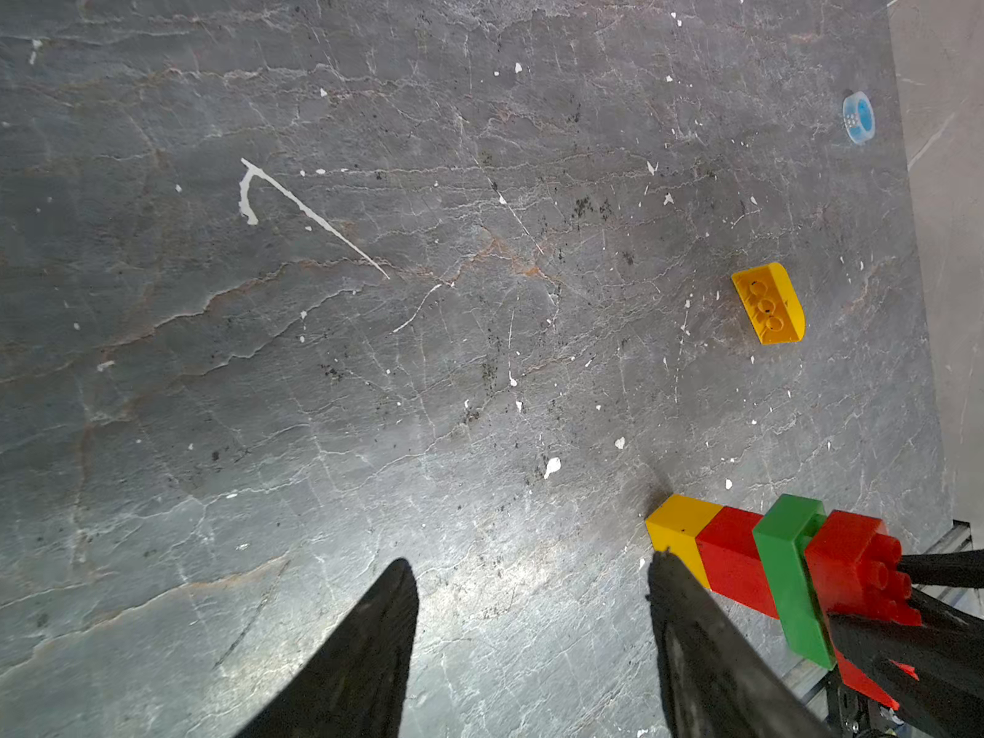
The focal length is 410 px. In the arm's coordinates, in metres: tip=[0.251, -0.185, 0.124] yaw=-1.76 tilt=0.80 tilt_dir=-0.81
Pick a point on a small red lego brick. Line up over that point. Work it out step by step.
Small red lego brick: at (727, 544)
Where the gripper would land: (408, 505)
Error right in the picture ≈ 0.152 m
Error up in the picture ≈ -0.025 m
Picture right, in the arm's axes = (cos(yaw), sin(yaw)) = (cos(-1.76), sin(-1.76)) = (-0.188, -0.982)
Picture up, in the arm's axes = (-sin(yaw), cos(yaw)) = (0.982, -0.188)
Move = error right × picture right + error up × picture up = 0.152 × (-0.188, -0.982) + (-0.025) × (0.982, -0.188) = (-0.053, -0.145) m
New position = tip + move = (0.251, -0.185) + (-0.053, -0.145) = (0.198, -0.330) m
Length of the move = √((-0.053)² + (-0.145)²) = 0.154 m
Lined up before moving (within 0.02 m)? 0.154 ≥ 0.02, so no
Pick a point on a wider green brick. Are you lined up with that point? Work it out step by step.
Wider green brick: at (784, 531)
Where the gripper would land: (408, 505)
Error right in the picture ≈ 0.147 m
Error up in the picture ≈ -0.012 m
Picture right, in the arm's axes = (cos(yaw), sin(yaw)) = (cos(-1.76), sin(-1.76)) = (-0.188, -0.982)
Picture up, in the arm's axes = (-sin(yaw), cos(yaw)) = (0.982, -0.188)
Move = error right × picture right + error up × picture up = 0.147 × (-0.188, -0.982) + (-0.012) × (0.982, -0.188) = (-0.039, -0.142) m
New position = tip + move = (0.251, -0.185) + (-0.039, -0.142) = (0.212, -0.327) m
Length of the move = √((-0.039)² + (-0.142)²) = 0.147 m
Lined up (within 0.02 m)? 0.147 ≥ 0.02, so no
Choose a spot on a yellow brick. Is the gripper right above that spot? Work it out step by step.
Yellow brick: at (681, 516)
Where the gripper would land: (408, 505)
Error right in the picture ≈ 0.161 m
Error up in the picture ≈ -0.018 m
Picture right, in the arm's axes = (cos(yaw), sin(yaw)) = (cos(-1.76), sin(-1.76)) = (-0.188, -0.982)
Picture up, in the arm's axes = (-sin(yaw), cos(yaw)) = (0.982, -0.188)
Move = error right × picture right + error up × picture up = 0.161 × (-0.188, -0.982) + (-0.018) × (0.982, -0.188) = (-0.048, -0.155) m
New position = tip + move = (0.251, -0.185) + (-0.048, -0.155) = (0.203, -0.340) m
Length of the move = √((-0.048)² + (-0.155)²) = 0.162 m
Lined up (within 0.02 m)? 0.162 ≥ 0.02, so no
